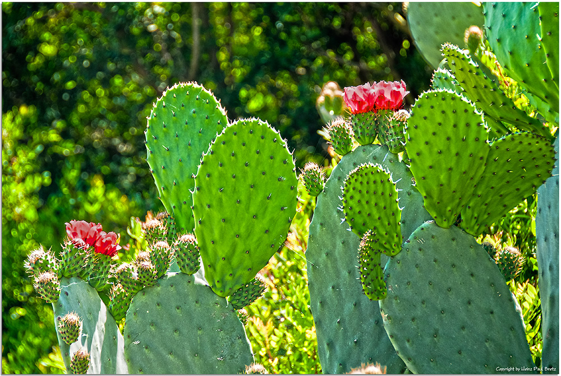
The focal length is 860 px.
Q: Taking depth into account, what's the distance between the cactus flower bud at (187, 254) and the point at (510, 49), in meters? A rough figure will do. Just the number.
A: 0.60
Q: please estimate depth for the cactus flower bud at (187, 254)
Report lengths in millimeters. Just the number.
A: 1349
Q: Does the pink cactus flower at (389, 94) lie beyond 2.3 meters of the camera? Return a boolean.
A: False
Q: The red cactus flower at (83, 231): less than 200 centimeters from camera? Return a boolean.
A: True
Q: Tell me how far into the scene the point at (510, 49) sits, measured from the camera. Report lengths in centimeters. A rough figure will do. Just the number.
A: 135
